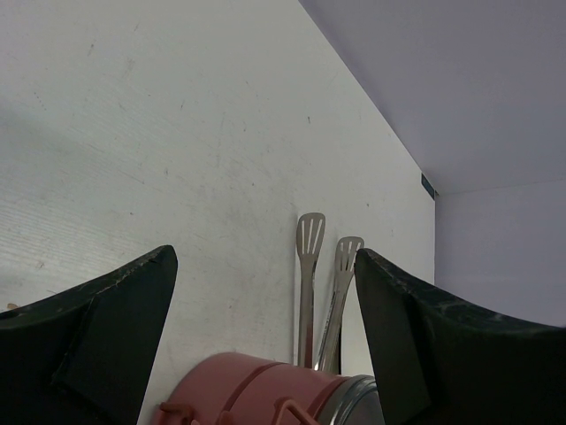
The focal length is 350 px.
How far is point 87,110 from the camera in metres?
0.268

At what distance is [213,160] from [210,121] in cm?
4.2

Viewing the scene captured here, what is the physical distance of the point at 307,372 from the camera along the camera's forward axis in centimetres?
27.5

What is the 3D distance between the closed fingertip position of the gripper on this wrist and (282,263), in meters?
0.282

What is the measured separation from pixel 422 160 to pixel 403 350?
0.847 metres

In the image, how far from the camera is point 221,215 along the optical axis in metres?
0.362

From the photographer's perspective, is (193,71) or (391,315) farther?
(193,71)

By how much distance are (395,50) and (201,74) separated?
0.375 m

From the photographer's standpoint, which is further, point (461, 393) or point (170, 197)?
point (170, 197)

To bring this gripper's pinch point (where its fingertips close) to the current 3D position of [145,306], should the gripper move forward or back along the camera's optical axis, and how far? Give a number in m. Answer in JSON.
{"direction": "back", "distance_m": 0.032}

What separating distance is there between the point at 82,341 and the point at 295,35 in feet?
1.701

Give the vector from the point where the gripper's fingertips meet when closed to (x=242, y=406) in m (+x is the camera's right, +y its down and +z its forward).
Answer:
(-0.019, 0.122, 0.102)

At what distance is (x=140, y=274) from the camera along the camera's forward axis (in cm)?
11.3

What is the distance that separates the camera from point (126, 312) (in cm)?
10.3

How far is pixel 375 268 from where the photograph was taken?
4.64 inches

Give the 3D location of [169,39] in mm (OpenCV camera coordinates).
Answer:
(-104, -171, 334)

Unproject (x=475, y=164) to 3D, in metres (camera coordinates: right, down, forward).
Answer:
(0.478, -0.124, 0.829)

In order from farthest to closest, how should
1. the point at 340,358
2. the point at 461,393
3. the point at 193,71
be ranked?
the point at 340,358 > the point at 193,71 > the point at 461,393

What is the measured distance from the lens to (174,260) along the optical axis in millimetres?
151

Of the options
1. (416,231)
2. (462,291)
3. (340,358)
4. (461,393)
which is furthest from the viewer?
(462,291)

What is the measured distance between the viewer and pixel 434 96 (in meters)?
0.652

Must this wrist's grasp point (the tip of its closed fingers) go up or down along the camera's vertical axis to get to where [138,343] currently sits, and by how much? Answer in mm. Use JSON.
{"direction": "down", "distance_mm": 24}

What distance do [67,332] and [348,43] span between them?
620 millimetres

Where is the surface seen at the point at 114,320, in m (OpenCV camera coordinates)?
(-0.045, 0.029, 0.096)

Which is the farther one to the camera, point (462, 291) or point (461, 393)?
point (462, 291)

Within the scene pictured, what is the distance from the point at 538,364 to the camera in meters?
0.048

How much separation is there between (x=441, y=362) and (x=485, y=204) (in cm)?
98.6
